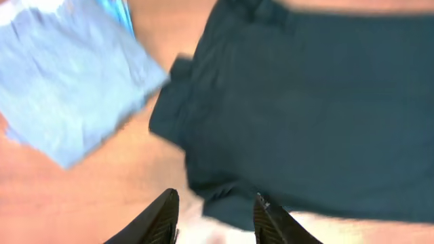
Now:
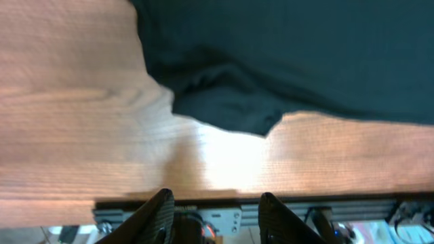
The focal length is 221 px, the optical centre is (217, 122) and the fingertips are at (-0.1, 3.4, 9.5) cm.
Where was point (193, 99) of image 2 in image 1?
[216, 205]
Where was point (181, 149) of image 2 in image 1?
out of view
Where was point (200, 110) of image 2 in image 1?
[220, 212]
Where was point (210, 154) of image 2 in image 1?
out of view
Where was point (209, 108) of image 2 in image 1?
[227, 211]
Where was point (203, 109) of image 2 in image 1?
[223, 212]
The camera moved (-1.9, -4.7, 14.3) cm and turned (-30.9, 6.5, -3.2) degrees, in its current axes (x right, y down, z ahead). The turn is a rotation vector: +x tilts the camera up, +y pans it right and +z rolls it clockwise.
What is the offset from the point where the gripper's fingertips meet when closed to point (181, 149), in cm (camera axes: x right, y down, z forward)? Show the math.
In image 1: out of view, so can't triangulate
Depth by eye ≈ 34.0 cm
Right of the camera = (x − centre x) × depth / focal length = (181 − 217) × 34.0 / 221 = -5.5 cm
Down from the camera = (y − centre y) × depth / focal length = (149 − 122) × 34.0 / 221 = 4.2 cm
Offset = (right, down, depth) − fingertips = (-5.5, 4.2, 34.0) − (-0.1, 3.4, 9.5) = (-5.4, 0.8, 24.5) cm
Between the fingers? no
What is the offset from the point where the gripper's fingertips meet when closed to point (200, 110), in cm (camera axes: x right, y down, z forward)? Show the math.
In image 1: (220, 212)
Lens distortion: small, but the shift is too small to rely on once the turn is undone
Depth by eye ≈ 30.0 cm
Right of the camera = (x − centre x) × depth / focal length = (200 − 217) × 30.0 / 221 = -2.3 cm
Down from the camera = (y − centre y) × depth / focal length = (110 − 122) × 30.0 / 221 = -1.6 cm
Offset = (right, down, depth) − fingertips = (-2.3, -1.6, 30.0) − (-0.1, 3.4, 9.5) = (-2.2, -5.0, 20.5) cm
Between the fingers? no
